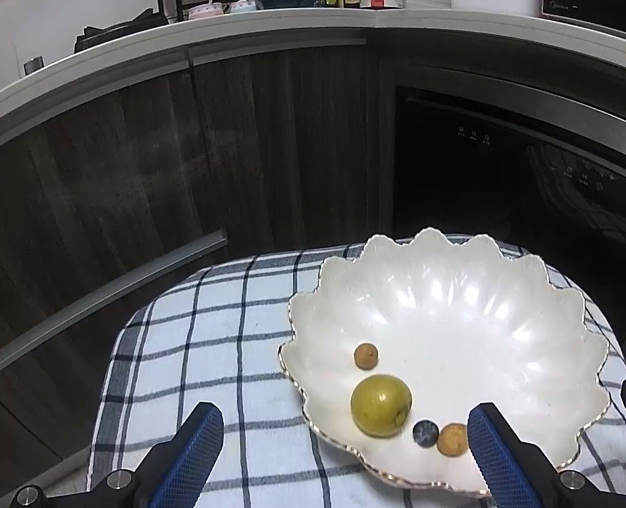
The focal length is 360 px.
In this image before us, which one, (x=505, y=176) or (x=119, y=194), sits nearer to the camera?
(x=119, y=194)

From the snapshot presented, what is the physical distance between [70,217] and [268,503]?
0.505m

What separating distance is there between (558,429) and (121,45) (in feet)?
2.199

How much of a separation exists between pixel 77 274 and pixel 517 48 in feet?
2.624

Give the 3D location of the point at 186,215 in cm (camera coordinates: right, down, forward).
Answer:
(-22.4, -7.2, 61.3)

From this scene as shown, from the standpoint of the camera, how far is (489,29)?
0.433 m

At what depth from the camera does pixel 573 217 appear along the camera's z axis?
1.536 ft

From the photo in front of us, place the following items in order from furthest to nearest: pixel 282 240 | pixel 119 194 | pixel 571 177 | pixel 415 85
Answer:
pixel 282 240
pixel 415 85
pixel 119 194
pixel 571 177

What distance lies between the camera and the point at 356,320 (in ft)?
1.153

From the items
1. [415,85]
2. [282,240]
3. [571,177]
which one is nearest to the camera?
[571,177]

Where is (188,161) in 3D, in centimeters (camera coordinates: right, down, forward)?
(-21.0, -16.1, 57.1)

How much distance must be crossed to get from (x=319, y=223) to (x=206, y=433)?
72.2 cm

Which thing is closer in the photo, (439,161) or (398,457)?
(398,457)

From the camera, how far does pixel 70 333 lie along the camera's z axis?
21.31 inches

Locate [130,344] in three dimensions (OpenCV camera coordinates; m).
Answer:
(-0.214, 0.097, 0.370)

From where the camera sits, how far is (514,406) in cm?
25.9

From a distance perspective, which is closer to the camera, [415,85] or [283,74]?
[283,74]

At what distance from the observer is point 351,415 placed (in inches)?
10.50

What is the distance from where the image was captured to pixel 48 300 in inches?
19.68

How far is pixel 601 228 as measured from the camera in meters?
0.428

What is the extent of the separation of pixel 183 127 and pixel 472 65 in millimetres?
491

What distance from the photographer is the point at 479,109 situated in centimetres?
55.1

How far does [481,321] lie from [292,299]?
0.658ft
